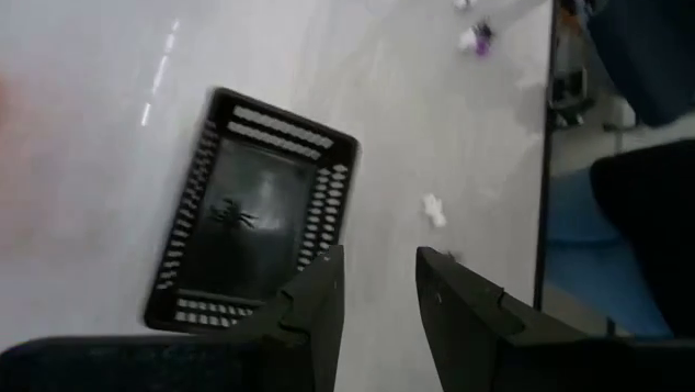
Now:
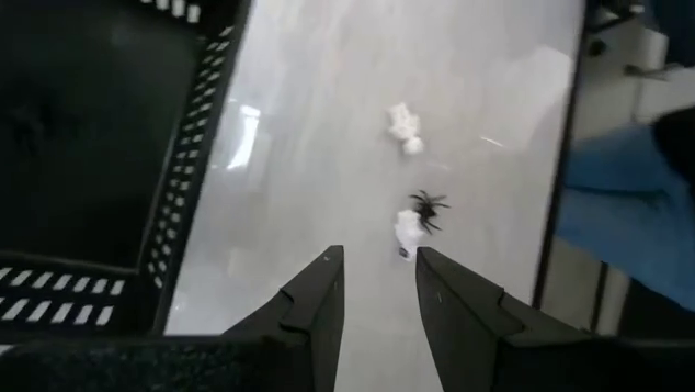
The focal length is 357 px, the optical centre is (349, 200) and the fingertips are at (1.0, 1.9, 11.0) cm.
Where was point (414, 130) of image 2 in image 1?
[439, 209]
